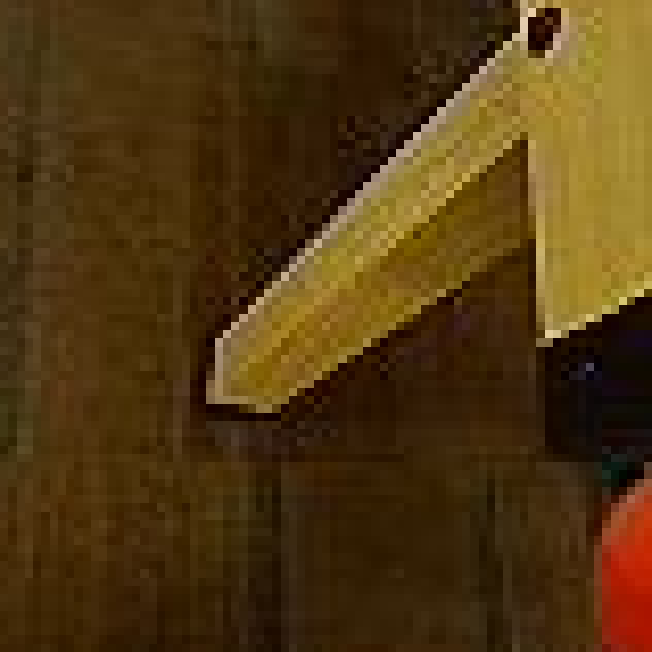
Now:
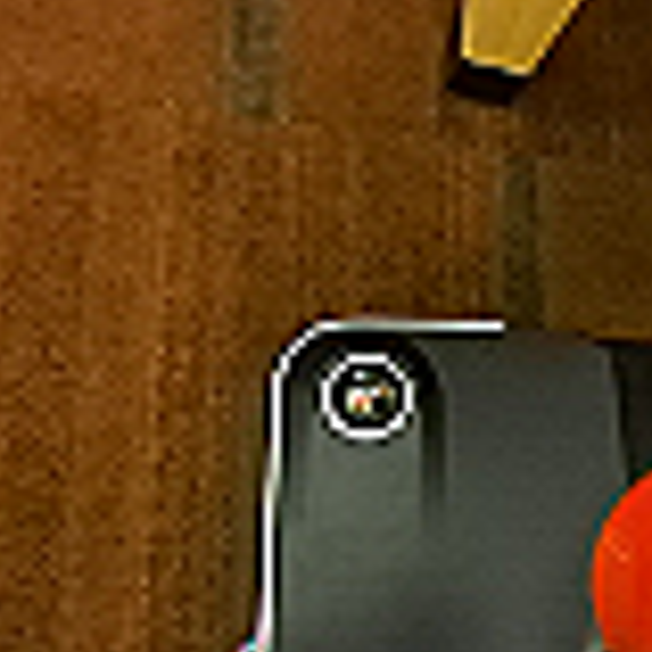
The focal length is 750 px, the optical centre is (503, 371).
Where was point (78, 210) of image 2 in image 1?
out of view
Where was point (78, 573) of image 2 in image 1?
out of view
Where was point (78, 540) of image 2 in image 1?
out of view
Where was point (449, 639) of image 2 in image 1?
out of view
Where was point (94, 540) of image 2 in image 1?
out of view
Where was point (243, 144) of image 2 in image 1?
out of view
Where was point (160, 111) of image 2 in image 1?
out of view
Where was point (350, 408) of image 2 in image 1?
out of view
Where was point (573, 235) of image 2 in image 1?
[315, 536]
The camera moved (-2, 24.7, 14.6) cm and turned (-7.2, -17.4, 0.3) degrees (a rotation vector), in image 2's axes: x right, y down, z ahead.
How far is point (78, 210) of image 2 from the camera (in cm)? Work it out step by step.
Same point in image 1: out of view, so can't triangulate
Depth by eye ≈ 71.2 cm
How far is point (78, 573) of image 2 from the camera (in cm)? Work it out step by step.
Same point in image 1: out of view, so can't triangulate
Depth by eye ≈ 65.2 cm
